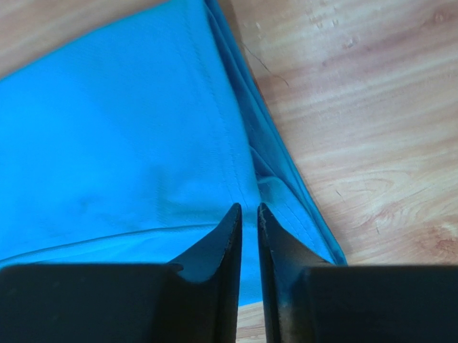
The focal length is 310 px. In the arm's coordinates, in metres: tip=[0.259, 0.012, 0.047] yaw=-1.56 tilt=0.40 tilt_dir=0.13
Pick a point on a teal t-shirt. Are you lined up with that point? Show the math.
Teal t-shirt: pixel (94, 142)
Where the gripper would land: (253, 179)
Gap right in the picture ≈ -0.093 m
Gap up in the picture ≈ 0.018 m
Picture right, in the arm's axes = (cos(yaw), sin(yaw)) = (cos(-1.56), sin(-1.56)) = (0.011, -1.000)
Picture up, in the arm's axes = (-sin(yaw), cos(yaw)) = (1.000, 0.011)
Move = gap right × picture right + gap up × picture up = -0.093 × (0.011, -1.000) + 0.018 × (1.000, 0.011) = (0.017, 0.093) m
New position = tip + move = (0.259, 0.012) + (0.017, 0.093) = (0.276, 0.105) m
Length of the move = √(0.017² + 0.093²) = 0.095 m
Lined up (within 0.02 m)? 0.095 ≥ 0.02, so no
